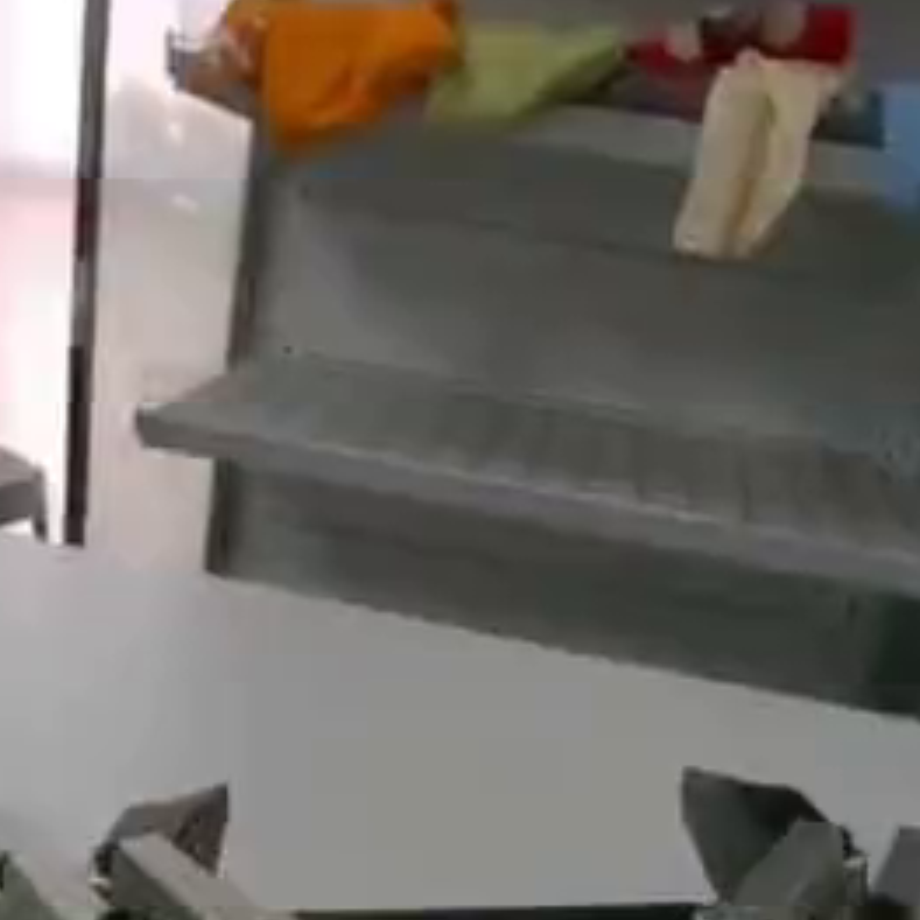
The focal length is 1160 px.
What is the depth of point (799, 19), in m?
1.02
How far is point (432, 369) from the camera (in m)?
1.53
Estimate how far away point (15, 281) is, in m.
1.85
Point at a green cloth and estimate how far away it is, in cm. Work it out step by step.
Position in the image: (529, 64)
Edge pixels: (442, 75), (610, 75)
Apparent size = 610 - 442 = 168 px
Physical size ≈ 15.4 cm
Distance from the camera = focal length · physical size / apparent size = 1160 · 15.4 / 168 = 106.3 cm
